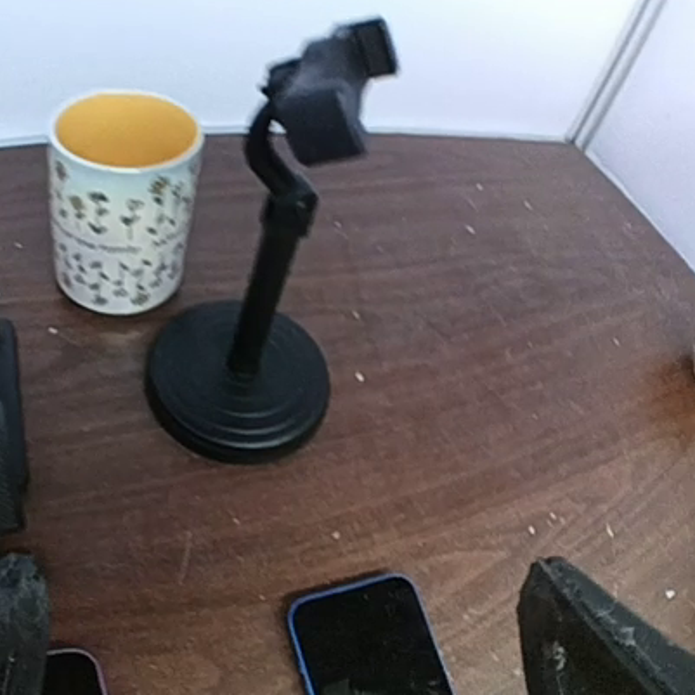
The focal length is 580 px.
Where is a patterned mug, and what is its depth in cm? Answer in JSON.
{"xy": [127, 148], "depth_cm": 35.2}
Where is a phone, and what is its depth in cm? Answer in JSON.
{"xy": [361, 635], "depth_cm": 25.5}
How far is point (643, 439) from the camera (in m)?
0.394
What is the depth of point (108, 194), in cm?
29.2
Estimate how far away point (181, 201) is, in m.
0.322
